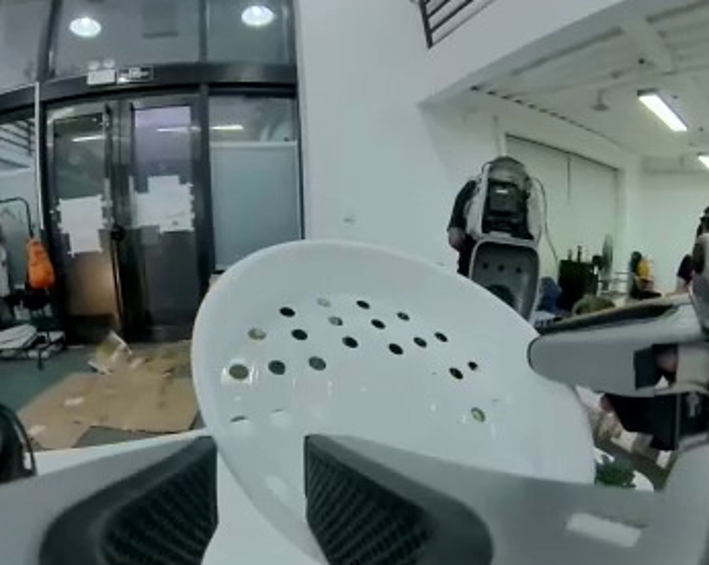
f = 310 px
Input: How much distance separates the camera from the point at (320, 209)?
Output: Around 2.77 m.
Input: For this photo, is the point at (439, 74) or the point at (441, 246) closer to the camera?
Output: The point at (439, 74).
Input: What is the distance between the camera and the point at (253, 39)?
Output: Around 2.52 m.
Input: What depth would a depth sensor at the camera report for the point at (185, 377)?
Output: Around 1.99 m.
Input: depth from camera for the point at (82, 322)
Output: Around 2.25 m.
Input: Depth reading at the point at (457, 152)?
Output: Around 3.22 m.
